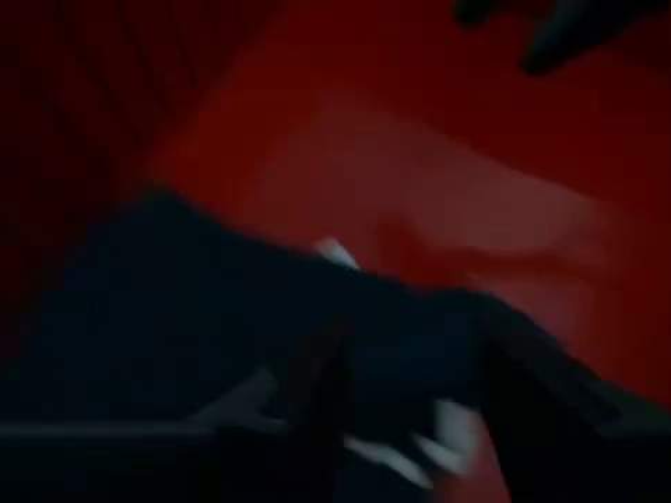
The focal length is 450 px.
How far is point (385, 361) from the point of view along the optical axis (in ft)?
0.736

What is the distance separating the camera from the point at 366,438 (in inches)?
8.75

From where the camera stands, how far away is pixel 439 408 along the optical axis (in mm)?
224

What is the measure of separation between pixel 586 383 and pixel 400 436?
0.172 metres

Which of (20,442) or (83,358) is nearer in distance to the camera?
(20,442)

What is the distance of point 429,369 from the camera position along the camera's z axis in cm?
22.4

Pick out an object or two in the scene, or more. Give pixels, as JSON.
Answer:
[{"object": "cloth", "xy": [210, 322]}]

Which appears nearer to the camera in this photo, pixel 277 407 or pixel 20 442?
pixel 20 442

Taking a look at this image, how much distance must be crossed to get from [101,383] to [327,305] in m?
0.119

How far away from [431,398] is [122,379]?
0.156 metres

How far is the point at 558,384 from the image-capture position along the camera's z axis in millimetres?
66

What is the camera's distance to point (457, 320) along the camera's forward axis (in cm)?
22.9

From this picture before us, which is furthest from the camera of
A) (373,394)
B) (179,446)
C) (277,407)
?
(373,394)

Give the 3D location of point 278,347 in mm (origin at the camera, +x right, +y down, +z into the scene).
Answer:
(-30, 52, 248)

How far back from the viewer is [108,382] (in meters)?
0.238

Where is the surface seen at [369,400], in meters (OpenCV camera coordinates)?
(0.017, 0.073, 0.221)

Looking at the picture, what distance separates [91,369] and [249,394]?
0.209 meters

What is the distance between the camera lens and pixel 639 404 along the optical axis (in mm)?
60
